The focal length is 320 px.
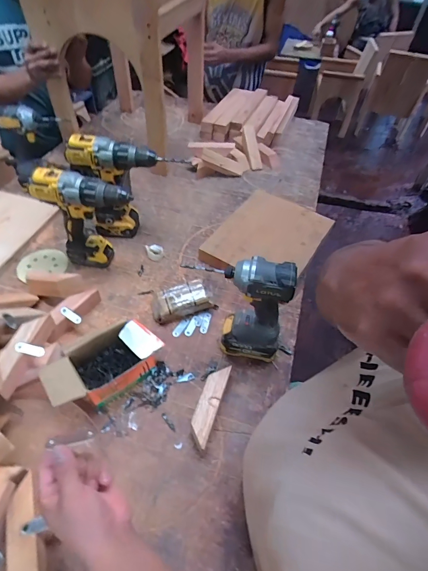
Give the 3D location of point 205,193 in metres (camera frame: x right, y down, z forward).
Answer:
(-0.028, -0.301, 1.051)

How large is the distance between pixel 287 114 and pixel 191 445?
1.361 meters

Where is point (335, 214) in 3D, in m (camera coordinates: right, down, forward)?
(0.882, -0.521, 2.367)

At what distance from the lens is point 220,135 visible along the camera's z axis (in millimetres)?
1272

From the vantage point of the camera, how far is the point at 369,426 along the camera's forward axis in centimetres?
25.3

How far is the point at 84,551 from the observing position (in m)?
0.321

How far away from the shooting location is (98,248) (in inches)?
30.91

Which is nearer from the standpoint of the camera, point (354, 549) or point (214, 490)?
point (354, 549)

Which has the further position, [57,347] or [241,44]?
[241,44]

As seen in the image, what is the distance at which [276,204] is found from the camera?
0.955m

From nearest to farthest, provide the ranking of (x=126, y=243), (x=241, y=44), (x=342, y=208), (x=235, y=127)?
(x=126, y=243) → (x=235, y=127) → (x=241, y=44) → (x=342, y=208)

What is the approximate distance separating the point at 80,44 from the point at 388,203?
2.336 m

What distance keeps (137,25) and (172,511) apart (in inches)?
41.82

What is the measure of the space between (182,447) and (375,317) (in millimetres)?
480

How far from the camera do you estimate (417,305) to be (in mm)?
169

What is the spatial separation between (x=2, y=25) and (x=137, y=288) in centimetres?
100.1

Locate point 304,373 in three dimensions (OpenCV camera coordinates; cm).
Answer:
(39.5, 38.4, 140.5)

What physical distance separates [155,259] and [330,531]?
2.364 feet

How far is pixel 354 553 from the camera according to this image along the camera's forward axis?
178 mm

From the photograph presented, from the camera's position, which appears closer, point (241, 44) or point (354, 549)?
point (354, 549)

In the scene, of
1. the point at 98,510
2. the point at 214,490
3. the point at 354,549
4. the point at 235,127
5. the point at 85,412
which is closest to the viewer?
the point at 354,549

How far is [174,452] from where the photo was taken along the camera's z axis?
1.812 feet

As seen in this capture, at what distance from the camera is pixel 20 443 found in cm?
55.8
